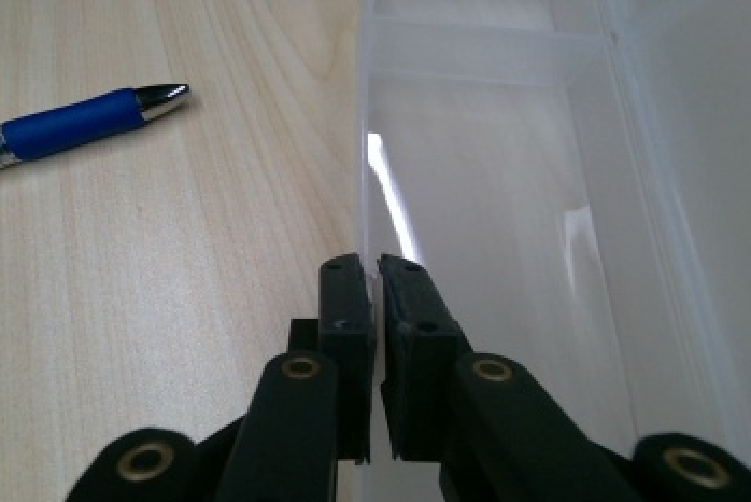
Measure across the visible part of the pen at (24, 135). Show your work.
Real size ≈ 1.1 cm
Edges: (20, 119), (31, 159)
Size in pixels = √((31 - 20)² + (159 - 119)²) = 41 px
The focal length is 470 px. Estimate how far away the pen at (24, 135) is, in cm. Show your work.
Distance = focal length · real size / size in pixels = 470 · 1.1 / 41 = 12.6 cm
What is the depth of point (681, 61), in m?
0.148
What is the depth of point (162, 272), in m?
0.129
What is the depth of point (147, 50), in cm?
16.0
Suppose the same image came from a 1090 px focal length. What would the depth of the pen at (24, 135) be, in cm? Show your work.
Distance = focal length · real size / size in pixels = 1090 · 1.1 / 41 = 29.2 cm
